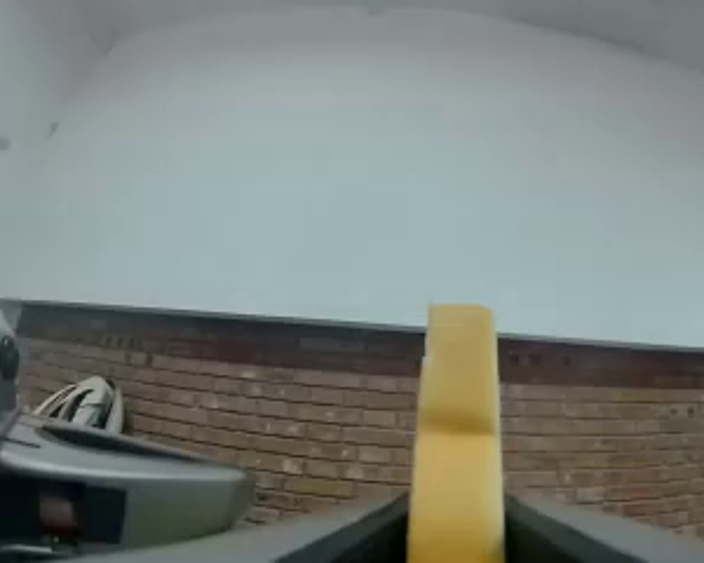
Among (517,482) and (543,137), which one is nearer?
(517,482)

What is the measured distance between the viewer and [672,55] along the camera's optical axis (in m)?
1.318

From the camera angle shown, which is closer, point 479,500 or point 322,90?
point 479,500

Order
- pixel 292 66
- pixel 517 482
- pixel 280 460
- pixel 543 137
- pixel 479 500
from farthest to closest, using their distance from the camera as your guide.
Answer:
1. pixel 292 66
2. pixel 543 137
3. pixel 280 460
4. pixel 517 482
5. pixel 479 500

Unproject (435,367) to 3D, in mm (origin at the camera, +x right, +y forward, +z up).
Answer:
(25, 107, -27)

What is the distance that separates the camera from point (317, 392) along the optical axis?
3.746ft

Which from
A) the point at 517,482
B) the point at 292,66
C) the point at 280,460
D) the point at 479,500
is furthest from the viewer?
the point at 292,66

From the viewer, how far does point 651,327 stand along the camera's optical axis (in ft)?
2.811

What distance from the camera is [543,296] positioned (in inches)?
38.32

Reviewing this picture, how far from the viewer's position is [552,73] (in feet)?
4.361

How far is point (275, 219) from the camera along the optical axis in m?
1.242

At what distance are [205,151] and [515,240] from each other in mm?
1224

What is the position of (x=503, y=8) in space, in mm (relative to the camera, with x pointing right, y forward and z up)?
(660, 1502, 1443)

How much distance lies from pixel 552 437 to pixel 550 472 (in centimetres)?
11.6

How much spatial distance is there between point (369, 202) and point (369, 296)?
1.081ft

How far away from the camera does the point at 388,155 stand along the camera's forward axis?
1.262 metres

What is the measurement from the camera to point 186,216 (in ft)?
4.346

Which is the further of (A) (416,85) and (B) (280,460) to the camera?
(A) (416,85)

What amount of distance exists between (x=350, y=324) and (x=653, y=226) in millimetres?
1143

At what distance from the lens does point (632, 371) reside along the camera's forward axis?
0.935 metres

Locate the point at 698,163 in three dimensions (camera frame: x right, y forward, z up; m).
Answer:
(1.449, 1.045, 0.597)

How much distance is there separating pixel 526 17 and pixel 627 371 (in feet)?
5.959

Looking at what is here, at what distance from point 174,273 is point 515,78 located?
1.531 meters
